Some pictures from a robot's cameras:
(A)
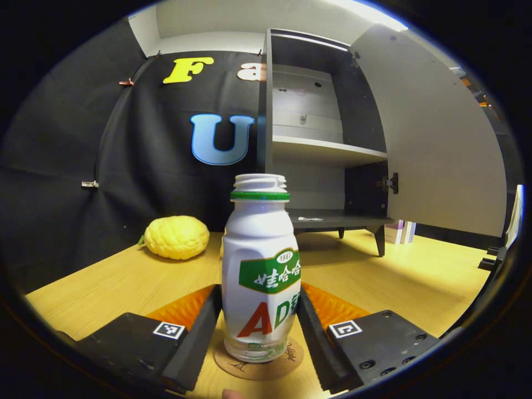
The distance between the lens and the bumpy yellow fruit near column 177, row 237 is 386 mm.
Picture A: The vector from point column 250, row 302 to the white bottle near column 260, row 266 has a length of 29 mm.
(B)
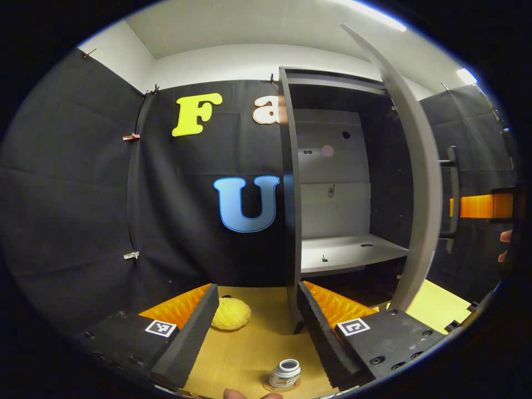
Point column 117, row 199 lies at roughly 652 mm from the camera.
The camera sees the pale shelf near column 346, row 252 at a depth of 491 mm.
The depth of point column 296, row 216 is 384 mm.
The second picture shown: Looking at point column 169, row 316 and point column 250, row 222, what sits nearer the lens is point column 169, row 316.
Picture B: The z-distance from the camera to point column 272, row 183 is 866 mm.
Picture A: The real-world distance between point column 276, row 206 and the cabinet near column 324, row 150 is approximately 369 mm.
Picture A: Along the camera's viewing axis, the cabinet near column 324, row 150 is 409 mm out.
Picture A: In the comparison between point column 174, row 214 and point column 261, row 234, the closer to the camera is point column 261, row 234.
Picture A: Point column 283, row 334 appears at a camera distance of 97 mm.
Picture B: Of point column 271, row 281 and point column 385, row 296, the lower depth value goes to point column 385, row 296.
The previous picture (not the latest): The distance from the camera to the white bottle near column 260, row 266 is 86 mm.
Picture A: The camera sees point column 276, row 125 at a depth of 655 mm.
